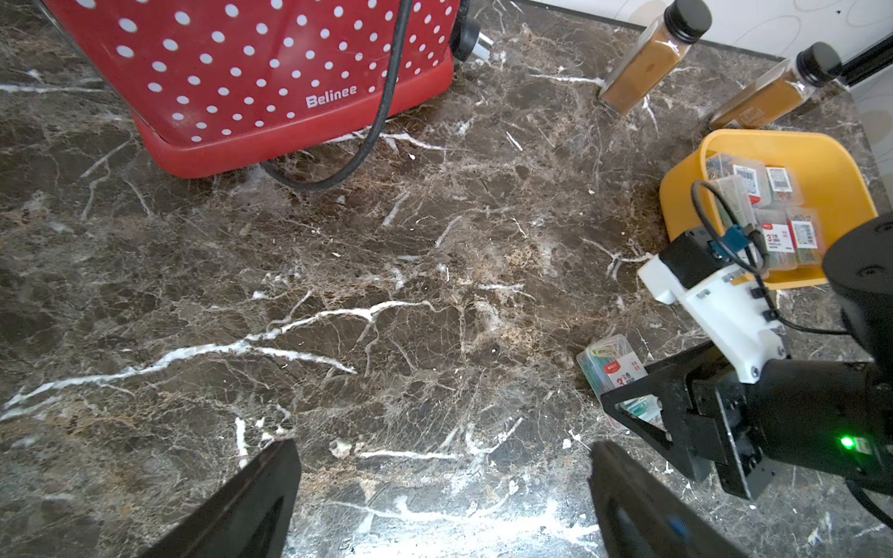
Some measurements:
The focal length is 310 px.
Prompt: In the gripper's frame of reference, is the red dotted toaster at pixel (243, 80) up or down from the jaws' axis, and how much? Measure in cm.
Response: up by 10 centimetres

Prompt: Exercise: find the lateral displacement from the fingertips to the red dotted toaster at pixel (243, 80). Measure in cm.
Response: left by 13 centimetres

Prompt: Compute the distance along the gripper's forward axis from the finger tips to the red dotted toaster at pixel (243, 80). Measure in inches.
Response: roughly 7 inches

